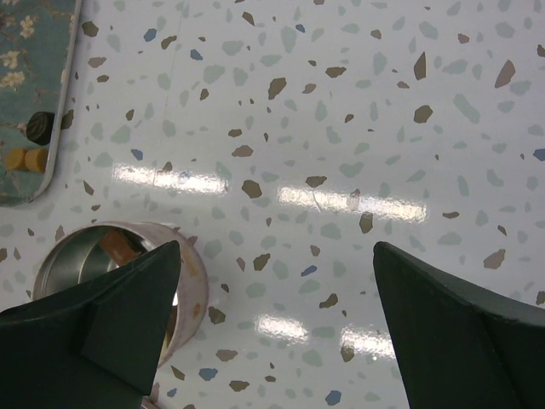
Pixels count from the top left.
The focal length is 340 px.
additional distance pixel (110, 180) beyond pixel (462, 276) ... 0.049 m.
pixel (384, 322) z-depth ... 0.303 m.
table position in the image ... (358, 205)
